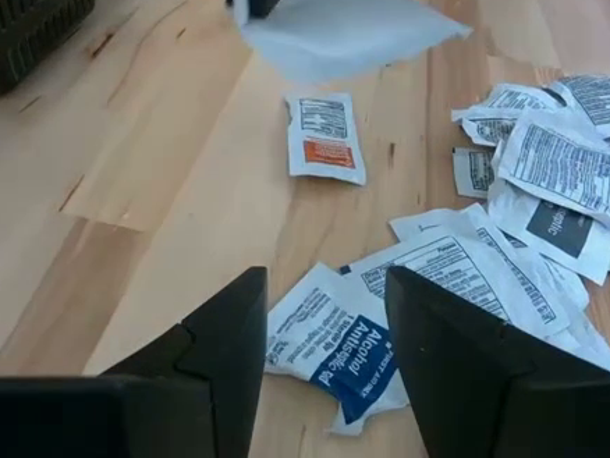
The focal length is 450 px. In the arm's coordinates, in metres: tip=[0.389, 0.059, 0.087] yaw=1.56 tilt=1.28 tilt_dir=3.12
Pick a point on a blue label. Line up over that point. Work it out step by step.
Blue label: at (355, 373)
Spot straight below the gripper: (321, 371)
Offset right in the image ≈ 0.010 m
Offset up in the image ≈ 0.000 m
Image right, in the arm's axes = (cos(yaw), sin(yaw)) = (cos(1.56), sin(1.56)) = (0.011, 1.000)
Image up, in the arm's axes = (-sin(yaw), cos(yaw)) = (-1.000, 0.011)
Move = offset right × image right + offset up × image up = 0.010 × (0.011, 1.000) + 0.000 × (-1.000, 0.011) = (0.000, 0.010) m
New position = tip + move = (0.389, 0.059) + (0.000, 0.010) = (0.389, 0.069) m
Distance to move = √(0.000² + 0.010²) = 0.010 m
Lined up to begin with (within 0.02 m)? 0.010 < 0.02, so yes
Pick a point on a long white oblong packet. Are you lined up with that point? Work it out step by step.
Long white oblong packet: at (330, 348)
Spot straight below the gripper: (321, 371)
Offset right in the image ≈ 0.003 m
Offset up in the image ≈ 0.007 m
Image right, in the arm's axes = (cos(yaw), sin(yaw)) = (cos(1.56), sin(1.56)) = (0.011, 1.000)
Image up, in the arm's axes = (-sin(yaw), cos(yaw)) = (-1.000, 0.011)
Move = offset right × image right + offset up × image up = 0.003 × (0.011, 1.000) + 0.007 × (-1.000, 0.011) = (-0.007, 0.003) m
New position = tip + move = (0.389, 0.059) + (-0.007, 0.003) = (0.382, 0.062) m
Distance to move = √((-0.007)² + 0.003²) = 0.008 m
Lined up (within 0.02 m)? 0.008 < 0.02, so yes
